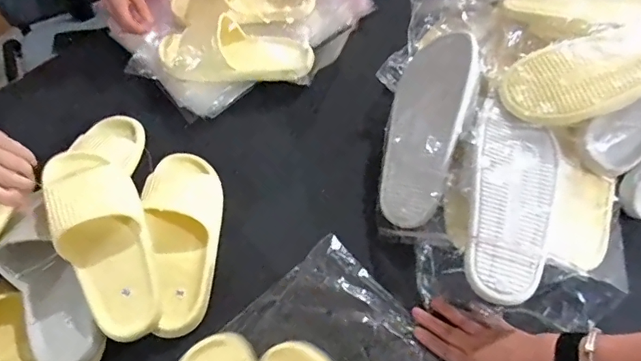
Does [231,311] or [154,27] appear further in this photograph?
[154,27]

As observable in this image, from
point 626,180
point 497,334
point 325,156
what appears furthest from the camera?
point 325,156

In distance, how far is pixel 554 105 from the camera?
0.579 metres

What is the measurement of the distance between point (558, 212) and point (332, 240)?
28.4 cm

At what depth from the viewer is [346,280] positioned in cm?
63.0

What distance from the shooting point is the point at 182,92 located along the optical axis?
0.775 metres

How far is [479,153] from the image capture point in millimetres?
583

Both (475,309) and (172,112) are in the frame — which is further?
(172,112)

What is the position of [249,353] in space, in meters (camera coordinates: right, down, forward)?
(-0.086, 0.209, 0.578)

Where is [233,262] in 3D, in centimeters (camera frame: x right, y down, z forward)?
(-12.8, 12.1, 70.7)

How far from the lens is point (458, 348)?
22.25 inches

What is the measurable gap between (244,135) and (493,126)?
376 mm

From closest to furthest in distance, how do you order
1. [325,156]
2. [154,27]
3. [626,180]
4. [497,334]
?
1. [497,334]
2. [626,180]
3. [325,156]
4. [154,27]

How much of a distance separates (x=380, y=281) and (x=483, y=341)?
141mm

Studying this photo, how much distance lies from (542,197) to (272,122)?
15.99 inches

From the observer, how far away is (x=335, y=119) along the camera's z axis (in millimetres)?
736

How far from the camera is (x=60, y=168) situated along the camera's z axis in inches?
24.32

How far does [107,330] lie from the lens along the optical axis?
1.876ft

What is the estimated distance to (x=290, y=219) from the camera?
2.368ft

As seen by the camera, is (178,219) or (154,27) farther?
(154,27)

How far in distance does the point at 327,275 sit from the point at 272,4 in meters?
0.480

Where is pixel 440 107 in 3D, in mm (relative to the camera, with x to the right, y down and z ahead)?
(156, -95, 622)

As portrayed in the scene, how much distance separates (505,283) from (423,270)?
0.124 meters
